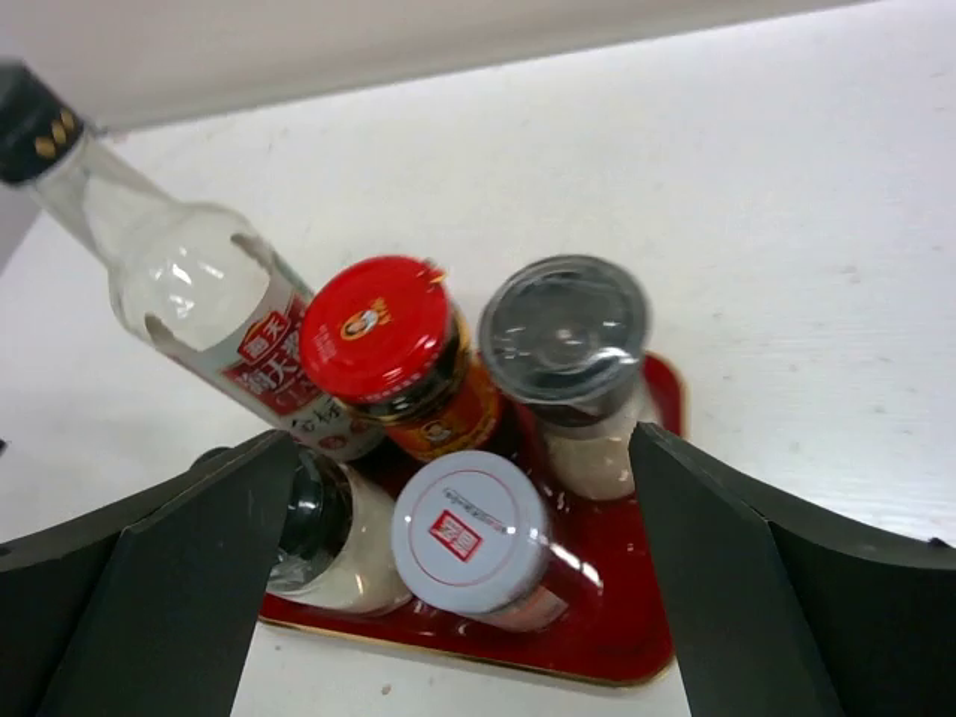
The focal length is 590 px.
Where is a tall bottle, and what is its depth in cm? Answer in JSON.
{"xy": [200, 290], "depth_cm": 22.2}
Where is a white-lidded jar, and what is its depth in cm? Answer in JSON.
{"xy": [469, 523], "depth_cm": 22.6}
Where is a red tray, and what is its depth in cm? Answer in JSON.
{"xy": [608, 641], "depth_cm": 27.6}
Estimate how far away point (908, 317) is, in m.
0.310
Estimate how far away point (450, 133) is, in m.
0.492
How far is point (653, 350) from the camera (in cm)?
34.4
